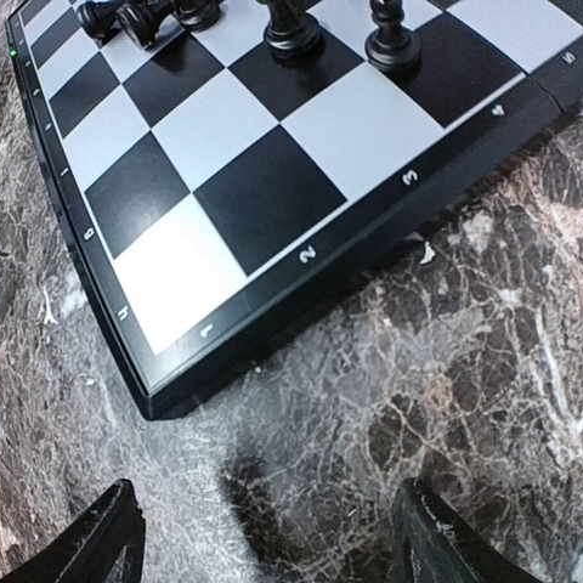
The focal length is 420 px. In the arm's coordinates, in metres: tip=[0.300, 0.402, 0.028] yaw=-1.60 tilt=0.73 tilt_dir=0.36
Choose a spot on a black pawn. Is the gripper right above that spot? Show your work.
Black pawn: pixel (391, 45)
Spot straight below the gripper: (284, 490)
Error right in the picture ≈ 0.039 m
Error up in the picture ≈ 0.121 m
Picture right, in the arm's axes = (cos(yaw), sin(yaw)) = (cos(-1.60), sin(-1.60)) = (-0.029, -1.000)
Picture up, in the arm's axes = (-sin(yaw), cos(yaw)) = (1.000, -0.029)
Move = error right · picture right + error up · picture up = 0.039 · (-0.029, -1.000) + 0.121 · (1.000, -0.029) = (0.120, -0.043) m
Goal = tip + move = (0.300, 0.402) + (0.120, -0.043) = (0.420, 0.359) m
Distance to move = √(0.120² + (-0.043)²) = 0.127 m
Lined up (within 0.02 m)? 0.127 ≥ 0.02, so no
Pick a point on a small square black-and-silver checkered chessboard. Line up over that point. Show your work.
Small square black-and-silver checkered chessboard: pixel (226, 181)
Spot straight below the gripper: (284, 490)
Error right in the picture ≈ -0.013 m
Error up in the picture ≈ 0.087 m
Picture right, in the arm's axes = (cos(yaw), sin(yaw)) = (cos(-1.60), sin(-1.60)) = (-0.029, -1.000)
Picture up, in the arm's axes = (-sin(yaw), cos(yaw)) = (1.000, -0.029)
Move = error right · picture right + error up · picture up = -0.013 · (-0.029, -1.000) + 0.087 · (1.000, -0.029) = (0.087, 0.010) m
Goal = tip + move = (0.300, 0.402) + (0.087, 0.010) = (0.387, 0.412) m
Distance to move = √(0.087² + 0.010²) = 0.088 m
Lined up already (within 0.02 m)? 0.088 ≥ 0.02, so no
